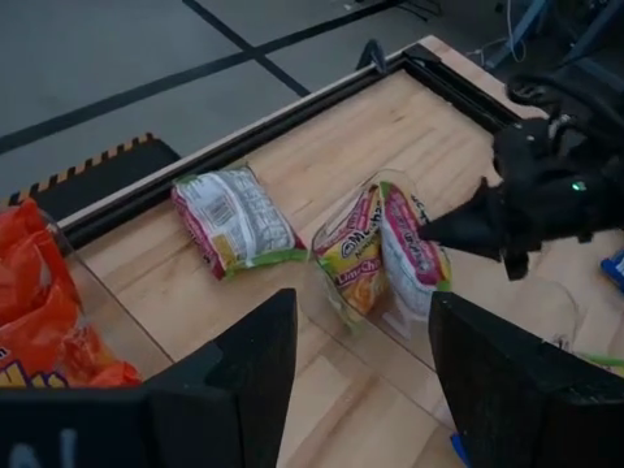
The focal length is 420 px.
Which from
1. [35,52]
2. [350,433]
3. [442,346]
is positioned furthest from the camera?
[35,52]

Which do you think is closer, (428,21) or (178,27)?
(178,27)

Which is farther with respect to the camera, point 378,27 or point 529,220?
point 378,27

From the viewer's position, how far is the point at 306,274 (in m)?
0.490

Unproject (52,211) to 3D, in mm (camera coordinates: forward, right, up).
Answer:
(1374, -827, 73)

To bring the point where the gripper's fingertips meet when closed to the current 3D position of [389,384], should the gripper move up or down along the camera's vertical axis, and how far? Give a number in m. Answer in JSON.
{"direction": "down", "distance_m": 0.138}

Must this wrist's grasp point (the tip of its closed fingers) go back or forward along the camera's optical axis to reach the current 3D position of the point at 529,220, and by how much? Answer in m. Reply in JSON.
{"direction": "forward", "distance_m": 0.221}

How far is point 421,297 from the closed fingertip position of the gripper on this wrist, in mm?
300

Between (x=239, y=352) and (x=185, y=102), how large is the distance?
2002mm

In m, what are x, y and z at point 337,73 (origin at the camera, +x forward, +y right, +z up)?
(2.353, 0.145, 0.897)

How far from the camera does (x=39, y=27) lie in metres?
1.921

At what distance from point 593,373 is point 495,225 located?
1.031ft

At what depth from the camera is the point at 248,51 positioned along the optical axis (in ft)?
7.410

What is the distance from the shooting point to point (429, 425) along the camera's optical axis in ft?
1.384

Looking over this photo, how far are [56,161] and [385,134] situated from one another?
1348 mm

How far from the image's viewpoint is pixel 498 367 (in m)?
0.071

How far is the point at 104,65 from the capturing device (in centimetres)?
189.5

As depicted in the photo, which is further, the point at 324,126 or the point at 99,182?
the point at 99,182

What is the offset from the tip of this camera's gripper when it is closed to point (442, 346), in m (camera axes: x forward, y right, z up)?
(-0.014, 0.015, -0.006)

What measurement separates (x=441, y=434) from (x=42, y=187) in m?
1.485

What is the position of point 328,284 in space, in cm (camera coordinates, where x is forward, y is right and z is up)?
(42.1, 1.7, -5.0)

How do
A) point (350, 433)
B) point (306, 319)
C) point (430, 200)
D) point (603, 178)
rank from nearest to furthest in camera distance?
point (603, 178) < point (350, 433) < point (306, 319) < point (430, 200)

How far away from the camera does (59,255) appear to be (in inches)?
13.30

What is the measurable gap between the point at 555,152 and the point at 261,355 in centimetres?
33.0

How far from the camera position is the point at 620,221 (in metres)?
0.300

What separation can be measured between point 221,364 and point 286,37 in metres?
2.638

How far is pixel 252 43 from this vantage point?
7.597 feet
